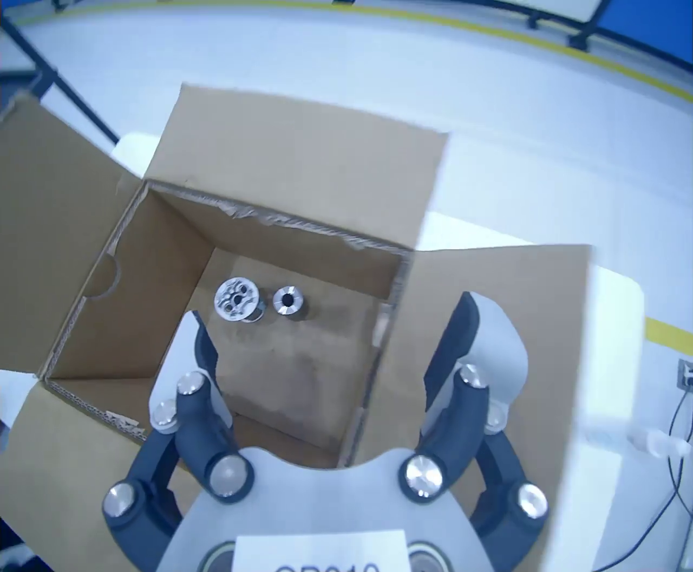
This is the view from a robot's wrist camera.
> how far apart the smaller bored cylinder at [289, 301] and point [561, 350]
11.1 in
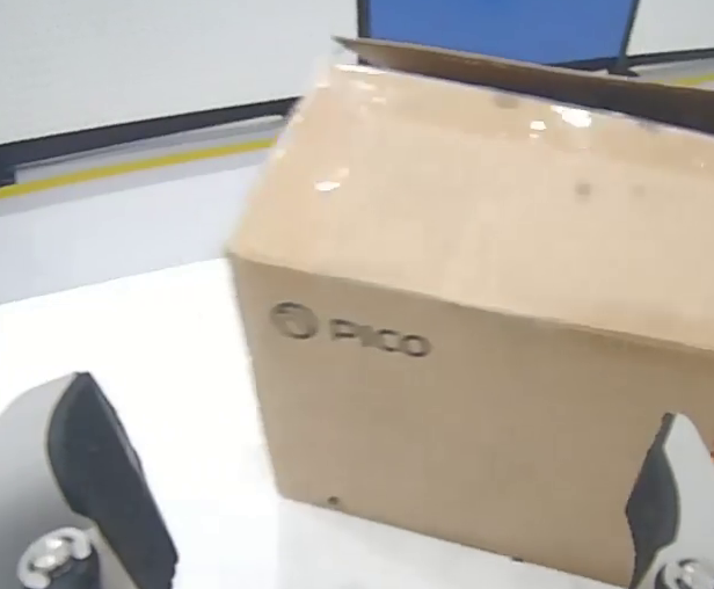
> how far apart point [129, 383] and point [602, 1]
117.4 in
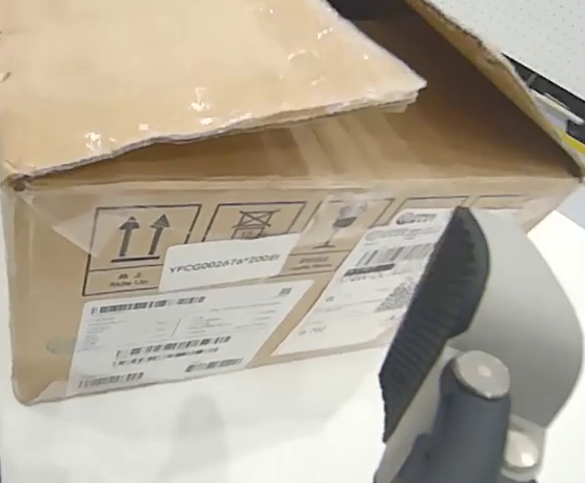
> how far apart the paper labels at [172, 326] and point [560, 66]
95.2 in
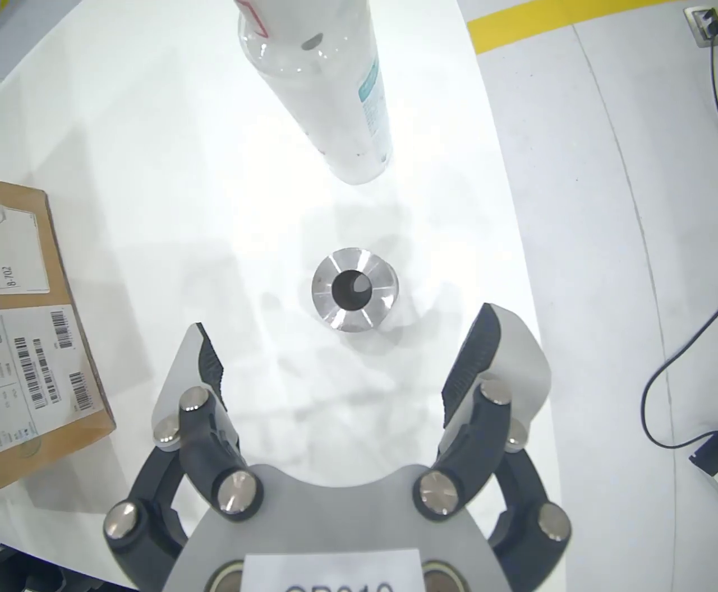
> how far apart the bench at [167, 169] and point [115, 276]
3.9 in
